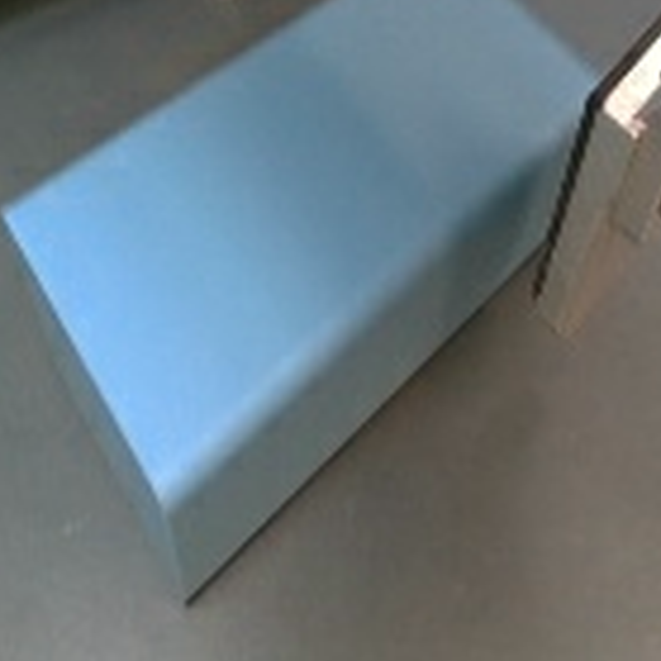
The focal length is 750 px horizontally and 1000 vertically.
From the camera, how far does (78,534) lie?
131mm

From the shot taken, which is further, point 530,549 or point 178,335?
point 530,549

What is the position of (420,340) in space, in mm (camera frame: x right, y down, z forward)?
(17, 1, 139)

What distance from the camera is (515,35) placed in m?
0.145

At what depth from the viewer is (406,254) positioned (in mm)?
121

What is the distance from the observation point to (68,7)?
186mm

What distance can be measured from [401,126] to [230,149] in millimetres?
31

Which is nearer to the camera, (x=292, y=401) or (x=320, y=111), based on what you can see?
(x=292, y=401)

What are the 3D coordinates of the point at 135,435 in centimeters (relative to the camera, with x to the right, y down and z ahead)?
(-2.7, 1.1, 10.5)

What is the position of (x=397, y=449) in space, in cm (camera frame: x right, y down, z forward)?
(1.2, 1.6, 14.1)

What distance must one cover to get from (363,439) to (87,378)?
53 millimetres

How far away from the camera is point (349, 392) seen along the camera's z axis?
12.7cm

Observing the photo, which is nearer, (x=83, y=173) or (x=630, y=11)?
(x=83, y=173)

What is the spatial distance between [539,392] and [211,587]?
0.224 ft

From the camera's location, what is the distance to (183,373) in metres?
0.109

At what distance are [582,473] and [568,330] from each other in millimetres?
22

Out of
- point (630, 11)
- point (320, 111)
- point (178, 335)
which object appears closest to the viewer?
point (178, 335)

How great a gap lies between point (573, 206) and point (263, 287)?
5.0cm

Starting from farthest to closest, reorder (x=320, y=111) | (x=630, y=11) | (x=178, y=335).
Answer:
(x=630, y=11), (x=320, y=111), (x=178, y=335)

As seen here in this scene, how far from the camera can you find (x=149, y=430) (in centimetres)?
10.5

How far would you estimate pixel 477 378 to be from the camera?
0.149 meters

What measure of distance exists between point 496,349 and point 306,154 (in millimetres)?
51

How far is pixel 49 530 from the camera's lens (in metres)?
0.131
